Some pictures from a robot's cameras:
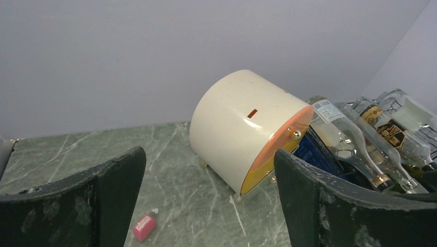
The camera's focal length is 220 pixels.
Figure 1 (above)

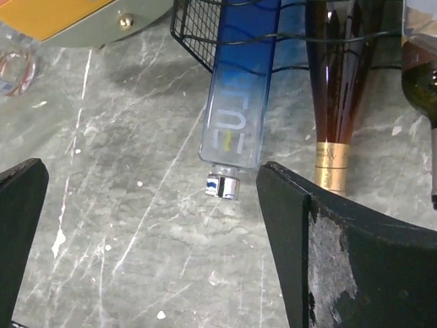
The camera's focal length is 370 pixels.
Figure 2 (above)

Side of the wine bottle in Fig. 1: right.
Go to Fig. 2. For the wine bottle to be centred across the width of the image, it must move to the left.
